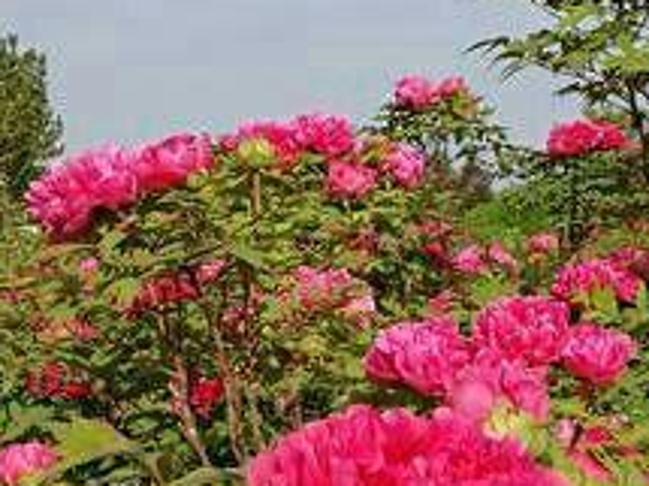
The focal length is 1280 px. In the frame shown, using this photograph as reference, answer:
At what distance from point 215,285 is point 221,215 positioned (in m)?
0.27

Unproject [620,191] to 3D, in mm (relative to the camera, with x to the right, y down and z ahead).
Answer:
(1144, -198, 4895)

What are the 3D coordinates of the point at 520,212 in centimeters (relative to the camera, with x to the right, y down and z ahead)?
(94, -14, 607)

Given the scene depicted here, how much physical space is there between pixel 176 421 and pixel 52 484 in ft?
2.80

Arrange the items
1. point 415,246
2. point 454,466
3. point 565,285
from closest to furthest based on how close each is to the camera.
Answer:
1. point 454,466
2. point 565,285
3. point 415,246

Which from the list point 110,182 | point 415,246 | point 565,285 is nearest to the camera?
point 110,182

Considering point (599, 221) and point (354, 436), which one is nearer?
point (354, 436)

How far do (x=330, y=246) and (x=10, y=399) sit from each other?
127 centimetres

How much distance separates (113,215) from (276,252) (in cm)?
68

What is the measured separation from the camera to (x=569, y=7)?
3988mm

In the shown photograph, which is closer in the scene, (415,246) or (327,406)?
(327,406)

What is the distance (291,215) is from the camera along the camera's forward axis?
10.9ft

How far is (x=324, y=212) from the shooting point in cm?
349

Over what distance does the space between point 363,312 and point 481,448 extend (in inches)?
103

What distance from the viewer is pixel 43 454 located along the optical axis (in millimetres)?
2471

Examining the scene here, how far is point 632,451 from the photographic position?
6.23ft

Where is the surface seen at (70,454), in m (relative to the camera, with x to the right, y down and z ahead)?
(-0.38, 0.32, 1.97)

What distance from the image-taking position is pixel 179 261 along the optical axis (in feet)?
8.39

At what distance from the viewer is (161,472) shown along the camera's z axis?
86.2 inches

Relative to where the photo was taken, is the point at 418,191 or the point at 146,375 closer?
the point at 146,375

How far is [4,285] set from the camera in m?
4.52

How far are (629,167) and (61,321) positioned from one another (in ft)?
7.06

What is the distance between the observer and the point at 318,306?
11.3 feet
